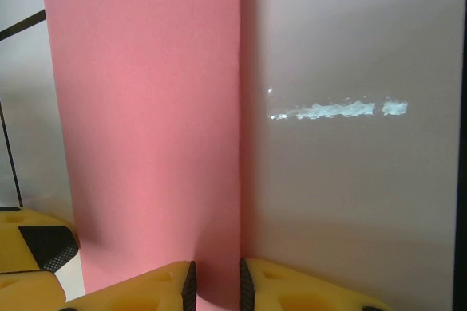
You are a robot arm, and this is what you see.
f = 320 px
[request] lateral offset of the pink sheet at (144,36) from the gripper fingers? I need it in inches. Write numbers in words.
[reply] left by one inch
